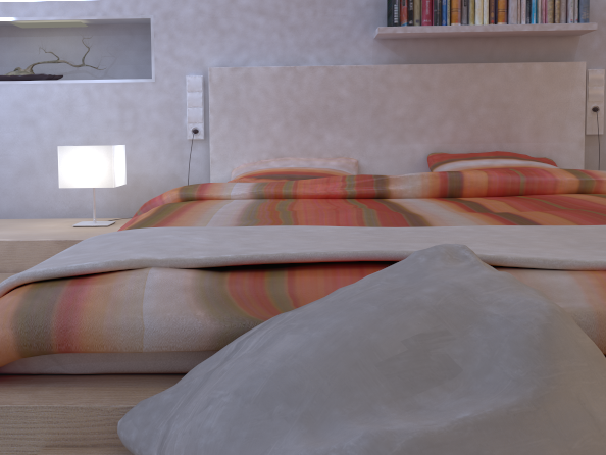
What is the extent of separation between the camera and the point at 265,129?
4.00 metres

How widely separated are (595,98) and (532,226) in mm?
2518

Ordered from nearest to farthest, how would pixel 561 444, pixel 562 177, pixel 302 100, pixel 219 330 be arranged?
pixel 561 444, pixel 219 330, pixel 562 177, pixel 302 100

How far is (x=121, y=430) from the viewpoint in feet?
3.56

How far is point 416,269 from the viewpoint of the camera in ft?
3.90

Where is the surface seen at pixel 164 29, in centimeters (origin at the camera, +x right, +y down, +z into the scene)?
(-63, -90, 405)

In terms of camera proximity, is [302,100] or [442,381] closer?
[442,381]

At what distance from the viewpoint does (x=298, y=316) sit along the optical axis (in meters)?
1.11

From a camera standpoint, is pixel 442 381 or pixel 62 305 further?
pixel 62 305

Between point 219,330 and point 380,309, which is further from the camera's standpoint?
point 219,330

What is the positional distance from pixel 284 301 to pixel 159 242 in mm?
343

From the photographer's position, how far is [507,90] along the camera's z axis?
399 cm

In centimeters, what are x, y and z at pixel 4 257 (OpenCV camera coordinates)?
(-107, 11, 321)

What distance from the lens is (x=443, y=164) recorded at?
153 inches

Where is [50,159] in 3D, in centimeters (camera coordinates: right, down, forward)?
(-116, -31, 411)

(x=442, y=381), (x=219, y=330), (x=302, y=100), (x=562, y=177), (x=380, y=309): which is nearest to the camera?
(x=442, y=381)

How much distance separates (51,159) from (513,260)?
124 inches

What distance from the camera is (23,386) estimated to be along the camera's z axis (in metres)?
1.21

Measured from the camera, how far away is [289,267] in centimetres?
138

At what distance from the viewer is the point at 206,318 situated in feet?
3.93

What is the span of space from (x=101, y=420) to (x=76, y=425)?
33mm

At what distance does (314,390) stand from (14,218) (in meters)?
3.46

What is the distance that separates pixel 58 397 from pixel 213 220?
1049mm
